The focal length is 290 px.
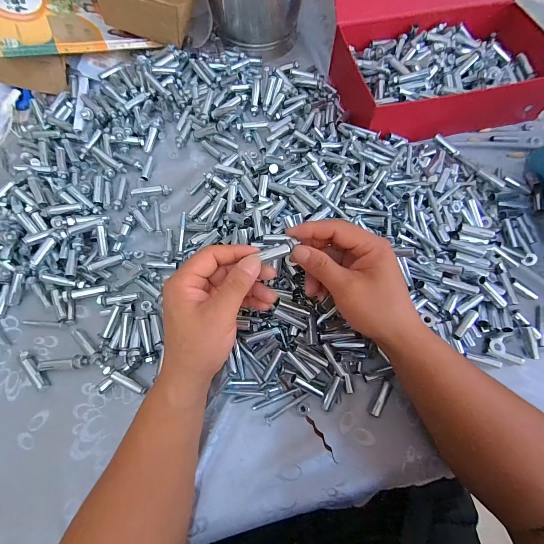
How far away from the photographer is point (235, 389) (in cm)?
32.2

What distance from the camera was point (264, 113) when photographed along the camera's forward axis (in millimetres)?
472

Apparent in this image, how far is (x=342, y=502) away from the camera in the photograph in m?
0.29

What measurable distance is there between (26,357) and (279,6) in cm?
62.6

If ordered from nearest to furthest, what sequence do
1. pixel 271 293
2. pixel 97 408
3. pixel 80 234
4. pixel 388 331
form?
pixel 388 331 → pixel 271 293 → pixel 97 408 → pixel 80 234

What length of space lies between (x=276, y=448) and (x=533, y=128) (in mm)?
609

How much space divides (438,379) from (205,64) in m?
0.57

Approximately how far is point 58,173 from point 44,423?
326mm

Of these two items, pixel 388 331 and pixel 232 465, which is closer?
pixel 388 331

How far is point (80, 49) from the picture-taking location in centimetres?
46.2

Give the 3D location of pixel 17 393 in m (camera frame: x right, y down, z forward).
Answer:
(-0.285, 0.136, 0.324)

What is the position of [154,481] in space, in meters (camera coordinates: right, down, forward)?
(-0.095, 0.169, 0.233)

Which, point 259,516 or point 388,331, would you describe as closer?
point 388,331

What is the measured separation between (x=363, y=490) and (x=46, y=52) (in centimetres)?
73.1

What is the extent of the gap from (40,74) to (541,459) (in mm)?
806

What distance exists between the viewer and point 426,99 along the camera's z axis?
1.331ft

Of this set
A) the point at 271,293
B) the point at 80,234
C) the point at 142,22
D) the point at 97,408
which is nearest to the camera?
the point at 271,293

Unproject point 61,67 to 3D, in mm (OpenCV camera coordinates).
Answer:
(-347, -338, 478)

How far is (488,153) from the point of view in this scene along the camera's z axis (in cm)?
44.8

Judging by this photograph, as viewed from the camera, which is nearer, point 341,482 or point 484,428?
point 484,428

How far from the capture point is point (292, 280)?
12.81 inches

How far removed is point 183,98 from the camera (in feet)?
1.56

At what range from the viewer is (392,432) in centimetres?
30.8
